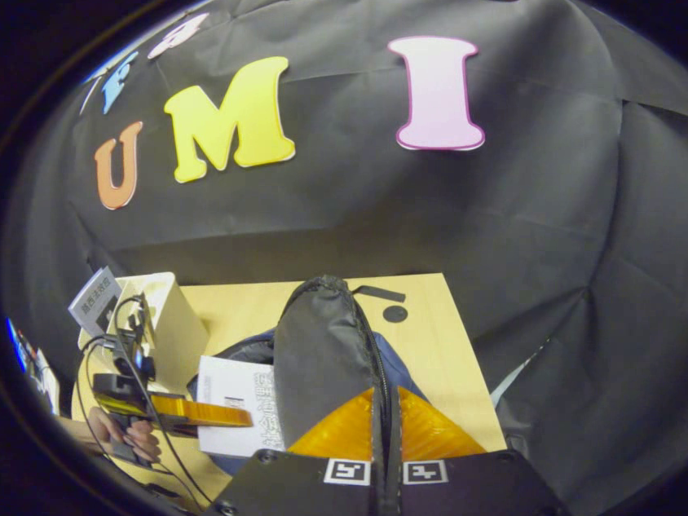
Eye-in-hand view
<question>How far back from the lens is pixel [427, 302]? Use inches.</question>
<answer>It's 24.3 inches away.</answer>
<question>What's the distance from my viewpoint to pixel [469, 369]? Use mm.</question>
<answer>425 millimetres, roughly.</answer>
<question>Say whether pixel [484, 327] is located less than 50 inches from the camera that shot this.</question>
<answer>yes</answer>
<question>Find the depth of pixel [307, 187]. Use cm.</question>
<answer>Its depth is about 57.7 centimetres.</answer>
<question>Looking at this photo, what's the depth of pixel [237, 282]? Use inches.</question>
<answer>About 31.2 inches from the camera.</answer>
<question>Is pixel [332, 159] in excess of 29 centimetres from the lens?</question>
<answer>yes</answer>
